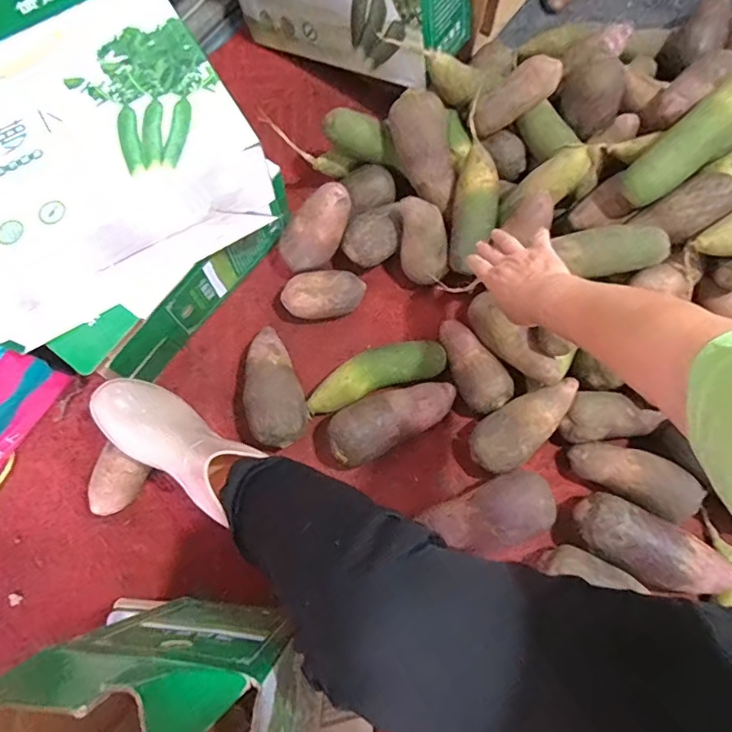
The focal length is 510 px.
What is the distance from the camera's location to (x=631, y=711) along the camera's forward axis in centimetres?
36.6

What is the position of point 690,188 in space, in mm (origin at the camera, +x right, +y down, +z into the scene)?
(397, -218, 629)

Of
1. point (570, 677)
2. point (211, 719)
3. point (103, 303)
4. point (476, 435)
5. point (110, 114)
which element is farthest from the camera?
point (476, 435)

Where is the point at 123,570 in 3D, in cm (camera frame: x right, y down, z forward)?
(-31.5, 26.5, 66.5)

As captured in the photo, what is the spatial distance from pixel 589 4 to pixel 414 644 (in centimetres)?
114.5

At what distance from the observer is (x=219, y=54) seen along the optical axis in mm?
888

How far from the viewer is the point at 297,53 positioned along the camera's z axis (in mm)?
864

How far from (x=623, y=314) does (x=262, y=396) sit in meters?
0.43

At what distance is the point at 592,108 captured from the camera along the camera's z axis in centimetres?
72.4

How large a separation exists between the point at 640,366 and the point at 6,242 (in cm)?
56.2

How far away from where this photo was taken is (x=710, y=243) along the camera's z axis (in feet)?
1.93

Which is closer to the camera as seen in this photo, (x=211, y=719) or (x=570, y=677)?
(x=211, y=719)

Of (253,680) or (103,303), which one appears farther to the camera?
(103,303)

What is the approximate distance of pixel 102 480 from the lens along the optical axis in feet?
2.10

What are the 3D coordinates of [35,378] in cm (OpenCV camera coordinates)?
(-42.5, 1.6, 66.1)

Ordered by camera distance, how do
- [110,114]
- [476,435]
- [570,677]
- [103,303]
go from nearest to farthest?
[570,677], [110,114], [103,303], [476,435]

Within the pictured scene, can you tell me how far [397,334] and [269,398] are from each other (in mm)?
219

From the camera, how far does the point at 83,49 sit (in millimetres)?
549

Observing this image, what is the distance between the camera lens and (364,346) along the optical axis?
2.502ft

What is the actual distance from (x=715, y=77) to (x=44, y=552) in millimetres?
1063

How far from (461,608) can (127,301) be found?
0.51 m

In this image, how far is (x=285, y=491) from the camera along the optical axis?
0.46m

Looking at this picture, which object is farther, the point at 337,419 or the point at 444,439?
the point at 444,439
